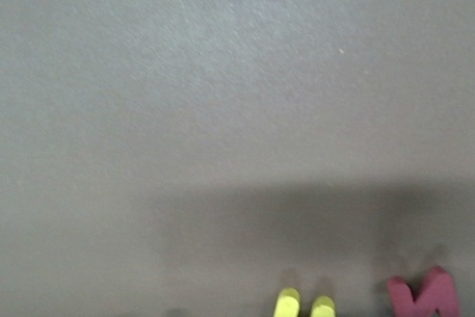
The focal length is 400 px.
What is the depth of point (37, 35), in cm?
15.0
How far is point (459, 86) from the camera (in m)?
0.151
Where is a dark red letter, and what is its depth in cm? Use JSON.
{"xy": [425, 300], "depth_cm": 15.7}
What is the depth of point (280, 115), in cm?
15.3
